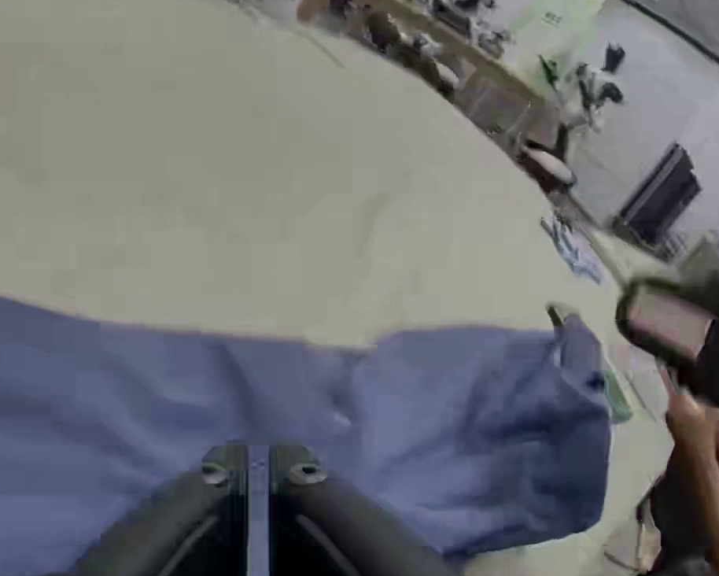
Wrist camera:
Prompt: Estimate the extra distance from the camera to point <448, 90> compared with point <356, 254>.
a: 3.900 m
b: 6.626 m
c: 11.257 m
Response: a

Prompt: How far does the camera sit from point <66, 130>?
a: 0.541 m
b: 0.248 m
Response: b

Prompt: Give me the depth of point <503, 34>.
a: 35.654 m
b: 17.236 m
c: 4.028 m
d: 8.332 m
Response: c

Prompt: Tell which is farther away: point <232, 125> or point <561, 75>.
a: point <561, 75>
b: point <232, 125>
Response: a

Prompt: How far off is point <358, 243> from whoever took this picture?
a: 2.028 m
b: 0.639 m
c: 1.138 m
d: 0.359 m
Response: d

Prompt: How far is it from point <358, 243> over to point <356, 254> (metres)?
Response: 0.016 m

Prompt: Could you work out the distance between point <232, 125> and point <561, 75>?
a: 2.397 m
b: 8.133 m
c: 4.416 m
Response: c

